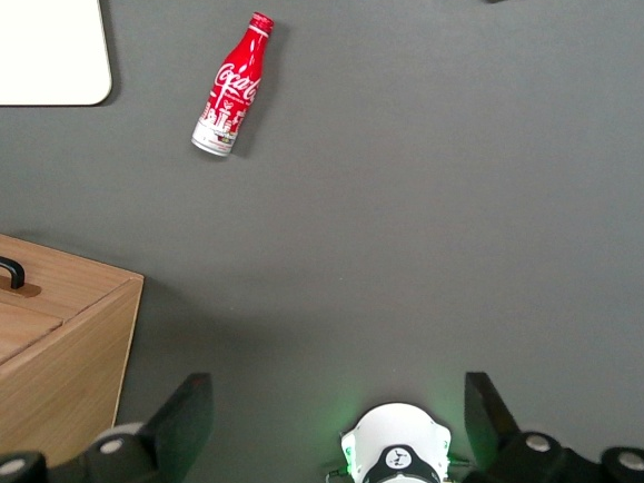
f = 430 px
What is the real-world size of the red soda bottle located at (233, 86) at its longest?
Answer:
approx. 194 millimetres
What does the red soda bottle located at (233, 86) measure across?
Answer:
approx. 56 millimetres
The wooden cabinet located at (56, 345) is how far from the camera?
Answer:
approx. 483 millimetres
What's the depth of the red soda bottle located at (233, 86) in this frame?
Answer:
approx. 565 millimetres
